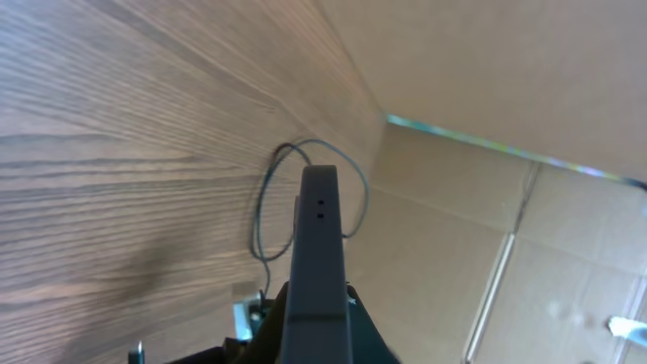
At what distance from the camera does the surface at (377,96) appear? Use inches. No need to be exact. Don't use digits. thirty-three inches
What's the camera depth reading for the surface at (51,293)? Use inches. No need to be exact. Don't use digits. ten inches
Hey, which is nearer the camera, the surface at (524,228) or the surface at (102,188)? the surface at (102,188)
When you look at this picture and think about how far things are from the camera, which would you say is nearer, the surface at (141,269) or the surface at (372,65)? the surface at (141,269)
